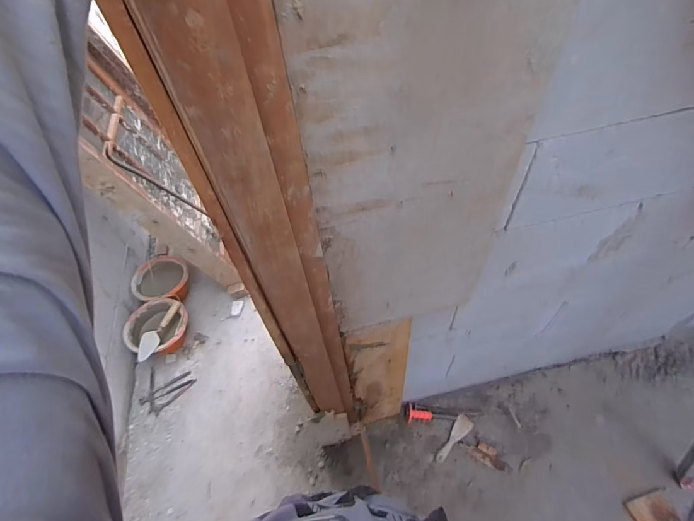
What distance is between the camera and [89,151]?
117.7cm

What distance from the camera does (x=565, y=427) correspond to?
57.27 inches

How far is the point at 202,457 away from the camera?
145.8cm

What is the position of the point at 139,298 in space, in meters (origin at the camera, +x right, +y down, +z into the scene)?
(-0.984, 0.178, 1.781)

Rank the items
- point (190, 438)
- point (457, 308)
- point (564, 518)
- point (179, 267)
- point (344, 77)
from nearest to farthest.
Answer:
point (344, 77), point (457, 308), point (564, 518), point (190, 438), point (179, 267)

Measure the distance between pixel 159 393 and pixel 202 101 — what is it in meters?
1.581

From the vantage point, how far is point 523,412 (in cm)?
149.0

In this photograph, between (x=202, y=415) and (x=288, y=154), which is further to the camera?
(x=202, y=415)

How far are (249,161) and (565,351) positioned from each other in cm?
156.0

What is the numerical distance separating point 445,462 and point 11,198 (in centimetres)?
157.3

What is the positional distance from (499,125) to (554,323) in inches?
37.75

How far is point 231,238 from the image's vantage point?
1.642 ft

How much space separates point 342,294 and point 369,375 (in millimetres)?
433

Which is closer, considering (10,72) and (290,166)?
(10,72)

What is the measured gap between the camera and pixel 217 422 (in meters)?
1.530

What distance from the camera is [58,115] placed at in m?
0.154

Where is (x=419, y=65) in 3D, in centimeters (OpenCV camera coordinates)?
(7.9, -21.3, 41.0)

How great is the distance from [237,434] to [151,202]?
96.3 centimetres

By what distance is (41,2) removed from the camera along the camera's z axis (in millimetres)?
142

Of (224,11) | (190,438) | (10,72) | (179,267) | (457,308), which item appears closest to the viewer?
(10,72)

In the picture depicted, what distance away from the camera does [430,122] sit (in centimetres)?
46.5

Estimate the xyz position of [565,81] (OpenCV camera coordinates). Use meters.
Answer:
(0.278, -0.228, 0.479)

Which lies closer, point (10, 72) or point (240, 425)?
point (10, 72)
